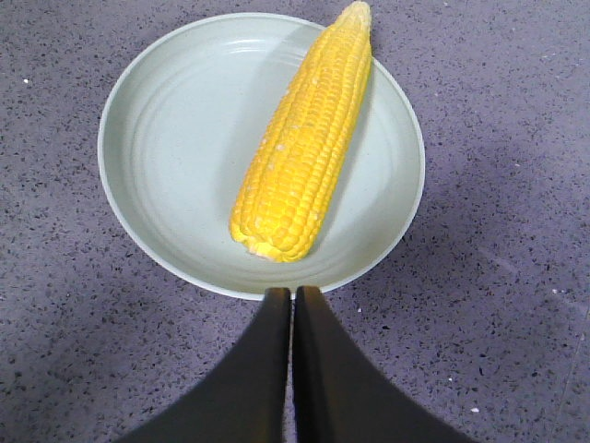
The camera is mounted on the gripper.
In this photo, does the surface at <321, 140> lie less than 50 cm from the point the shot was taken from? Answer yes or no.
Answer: yes
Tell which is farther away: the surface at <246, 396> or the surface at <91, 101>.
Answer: the surface at <91, 101>
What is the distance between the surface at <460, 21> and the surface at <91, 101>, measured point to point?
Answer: 28.7 cm
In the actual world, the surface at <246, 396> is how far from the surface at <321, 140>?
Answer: 19.1 cm
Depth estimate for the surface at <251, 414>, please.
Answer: 6.4 cm
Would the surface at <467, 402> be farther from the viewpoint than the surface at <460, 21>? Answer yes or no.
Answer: no
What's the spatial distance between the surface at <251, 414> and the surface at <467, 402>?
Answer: 23.2 cm
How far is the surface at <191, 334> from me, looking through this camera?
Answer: 24.8 cm
